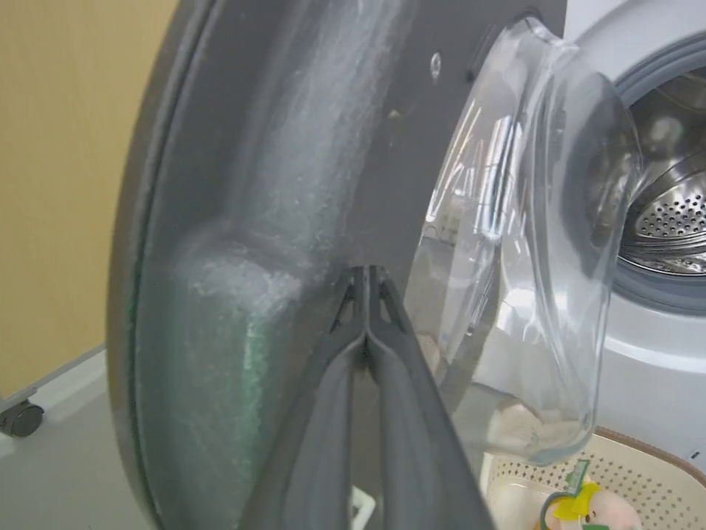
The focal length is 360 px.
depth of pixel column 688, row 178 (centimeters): 63.3
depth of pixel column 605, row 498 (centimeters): 40.9
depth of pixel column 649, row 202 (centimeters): 69.8
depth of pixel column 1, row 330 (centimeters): 60.9
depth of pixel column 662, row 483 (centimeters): 45.2
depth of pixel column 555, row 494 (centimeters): 51.1
